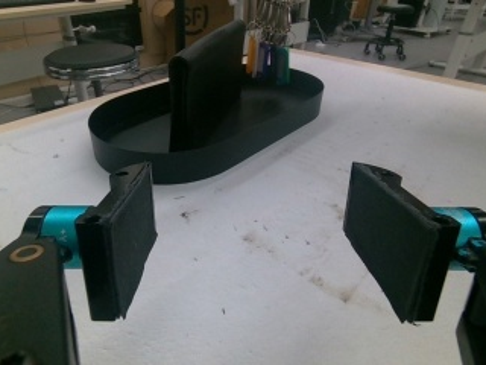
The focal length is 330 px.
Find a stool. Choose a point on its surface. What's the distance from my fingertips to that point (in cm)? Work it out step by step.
Where the fingertips would meet: pixel (249, 204), depth: about 11.4 cm
Stool: pixel (84, 63), depth: about 102.9 cm
Forward = object depth - fingertip depth = 102.9 - 11.4 = 91.5 cm
Right of the fingertips: about -44.1 cm
Down from the fingertips: about -38.2 cm
Distance = sqrt(forward^2 + right^2 + down^2) = sqrt(91.5^2 + (-44.1)^2 + (-38.2)^2) = 108.5 cm
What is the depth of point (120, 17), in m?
2.678
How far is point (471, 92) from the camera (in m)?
0.475
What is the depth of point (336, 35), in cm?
357.3
